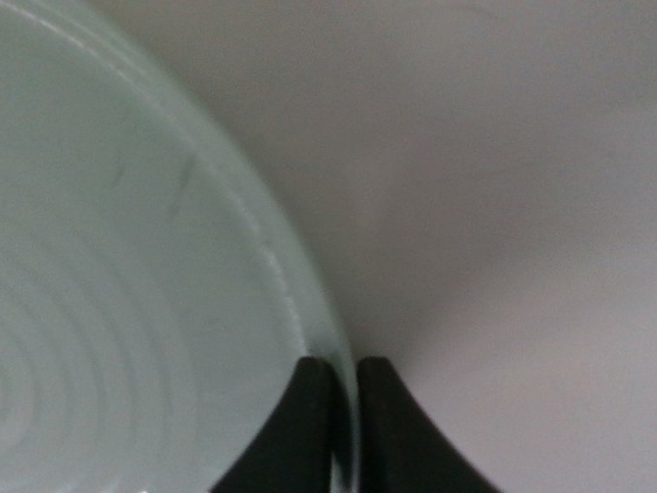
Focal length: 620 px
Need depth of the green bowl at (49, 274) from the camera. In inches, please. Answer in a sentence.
The estimated depth of the green bowl at (49, 274) from the camera is 4.7 inches.
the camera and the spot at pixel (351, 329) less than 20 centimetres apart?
Yes
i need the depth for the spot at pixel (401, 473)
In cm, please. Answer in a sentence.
The spot at pixel (401, 473) is at a depth of 8.0 centimetres.
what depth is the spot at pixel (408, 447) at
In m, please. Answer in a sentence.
Relative to the camera, the spot at pixel (408, 447) sits at a depth of 0.086 metres.
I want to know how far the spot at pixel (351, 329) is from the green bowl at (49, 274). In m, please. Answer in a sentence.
Between the spot at pixel (351, 329) and the green bowl at (49, 274), the distance is 0.060 metres.
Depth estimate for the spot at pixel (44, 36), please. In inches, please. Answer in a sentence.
In camera coordinates, the spot at pixel (44, 36) has a depth of 4.2 inches.
